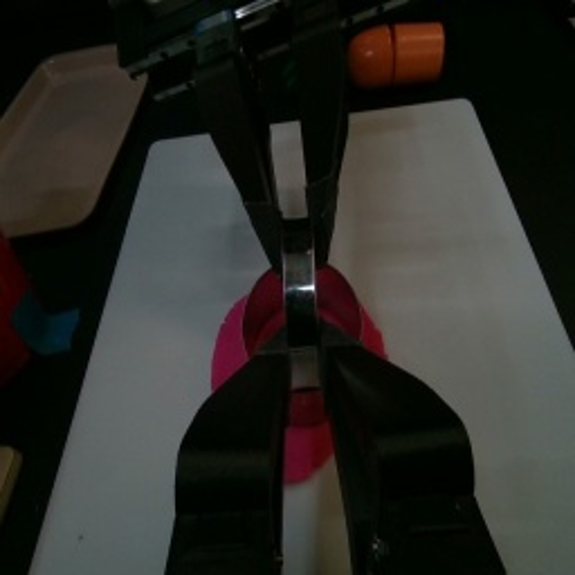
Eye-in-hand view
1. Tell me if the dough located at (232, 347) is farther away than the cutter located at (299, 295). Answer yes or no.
Yes.
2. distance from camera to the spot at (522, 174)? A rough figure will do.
Approximately 24 centimetres.
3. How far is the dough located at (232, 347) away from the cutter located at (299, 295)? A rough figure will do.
Approximately 8 centimetres.
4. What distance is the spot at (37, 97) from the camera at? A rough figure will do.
Approximately 37 centimetres.
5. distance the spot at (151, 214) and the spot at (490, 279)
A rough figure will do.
Approximately 23 centimetres.
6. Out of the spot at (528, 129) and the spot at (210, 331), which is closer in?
The spot at (210, 331).
